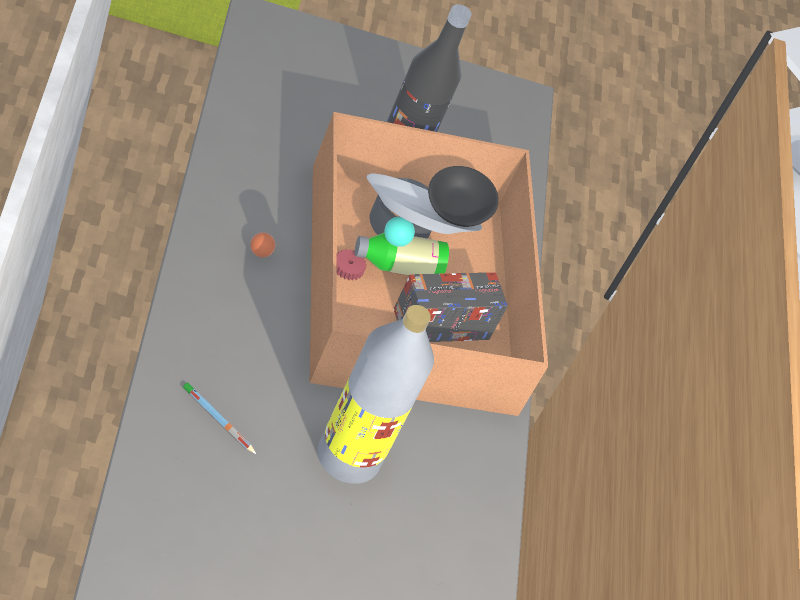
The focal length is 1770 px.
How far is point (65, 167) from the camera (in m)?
2.918
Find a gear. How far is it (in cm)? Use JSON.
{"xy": [350, 265], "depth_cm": 253.1}
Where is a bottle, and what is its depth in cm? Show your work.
Location: (404, 256)
Endpoints: (355, 250), (447, 259)
Size in pixels = √((447 - 355)² + (259 - 250)²) = 92 px
Real size ≈ 13.3 cm
Depth = focal length · real size / size in pixels = 1770 · 13.3 / 92 = 255.9 cm
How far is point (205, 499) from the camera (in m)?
2.241
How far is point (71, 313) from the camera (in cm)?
351.7
